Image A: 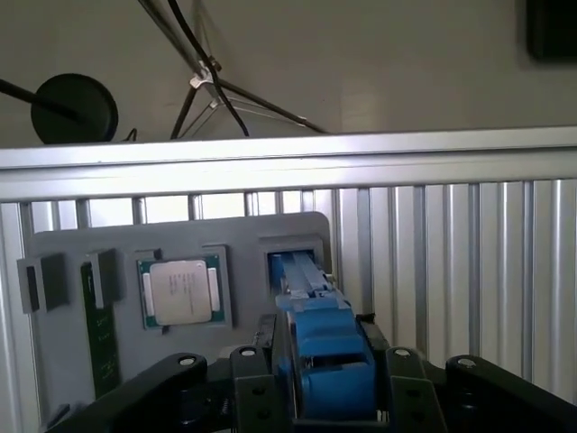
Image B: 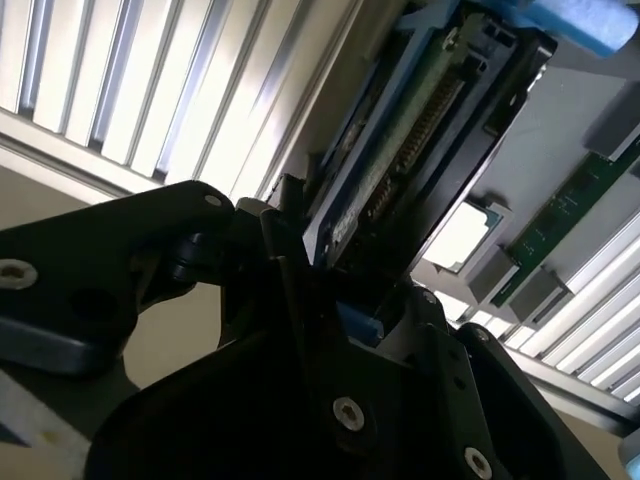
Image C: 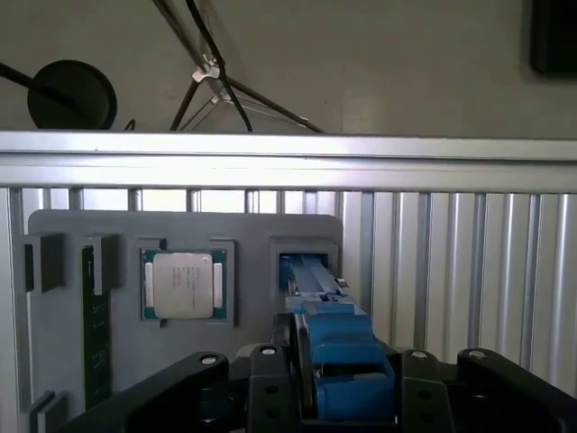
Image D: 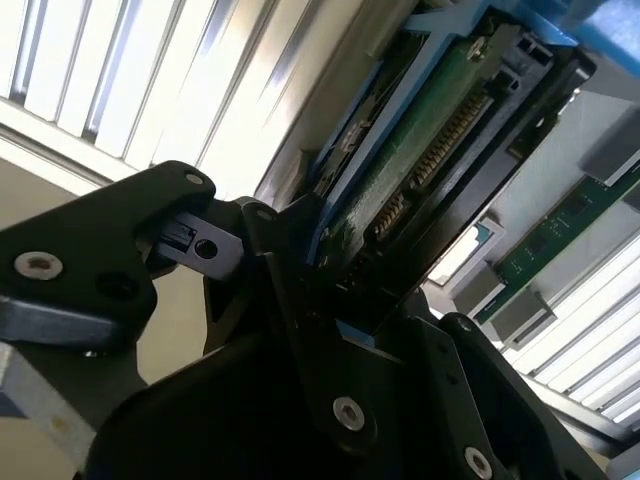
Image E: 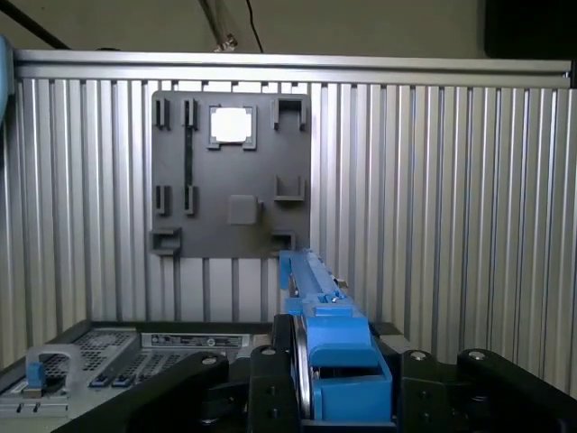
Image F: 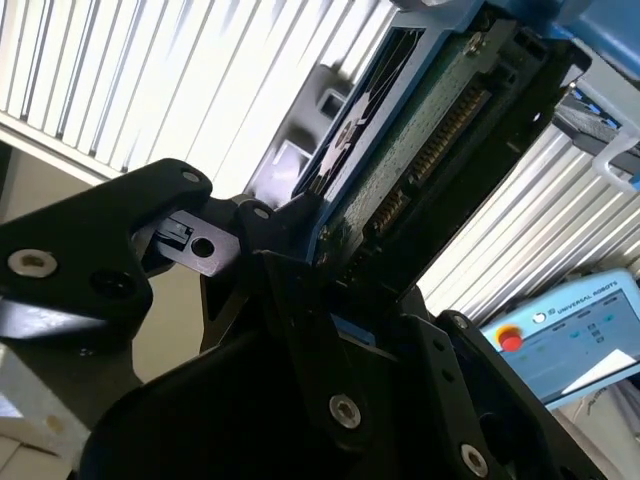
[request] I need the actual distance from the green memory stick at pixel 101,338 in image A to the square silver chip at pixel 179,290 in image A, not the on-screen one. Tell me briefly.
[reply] Approximately 6.0cm.
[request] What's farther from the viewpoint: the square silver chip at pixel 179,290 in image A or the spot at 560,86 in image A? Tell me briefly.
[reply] I'd go with the spot at 560,86 in image A.
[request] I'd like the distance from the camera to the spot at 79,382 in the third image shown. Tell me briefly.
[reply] I'd say 23.5cm.
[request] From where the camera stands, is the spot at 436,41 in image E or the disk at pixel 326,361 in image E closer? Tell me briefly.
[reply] That's the disk at pixel 326,361 in image E.
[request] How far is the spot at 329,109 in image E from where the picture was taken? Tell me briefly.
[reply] I'd estimate 48.7cm.
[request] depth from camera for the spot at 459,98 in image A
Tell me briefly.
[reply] Its depth is about 107.5cm.
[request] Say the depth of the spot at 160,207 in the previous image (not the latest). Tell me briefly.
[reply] The camera is 45.1cm from the spot at 160,207 in the previous image (not the latest).
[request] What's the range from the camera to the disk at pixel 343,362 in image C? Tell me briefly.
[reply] Depth: 11.0cm.
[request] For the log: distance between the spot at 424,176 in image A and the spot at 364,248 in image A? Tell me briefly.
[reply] ~6.9cm
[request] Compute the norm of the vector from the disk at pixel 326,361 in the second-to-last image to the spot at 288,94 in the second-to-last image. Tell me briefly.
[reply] Roughly 41.6cm in a straight line.
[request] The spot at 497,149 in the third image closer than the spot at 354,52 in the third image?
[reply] yep
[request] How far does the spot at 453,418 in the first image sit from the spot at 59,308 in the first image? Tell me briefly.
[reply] They're about 24.9cm apart.
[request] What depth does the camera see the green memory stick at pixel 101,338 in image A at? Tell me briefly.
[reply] 23.4cm.
